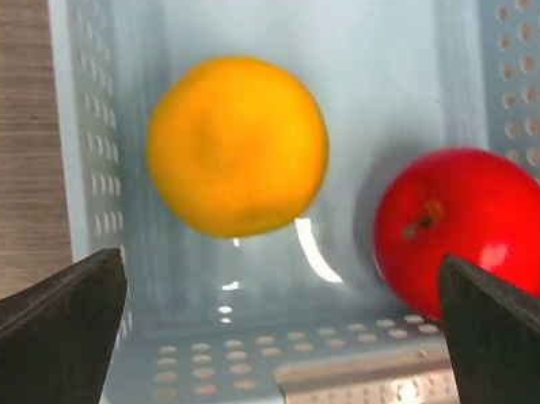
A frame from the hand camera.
Filling the blank in 'the red apple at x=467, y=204 is to the ___ of the yellow fruit at x=238, y=132', which word makes it true, right or left? Right.
If only the left half of the picture were kept, would the red apple be cropped out? Yes.
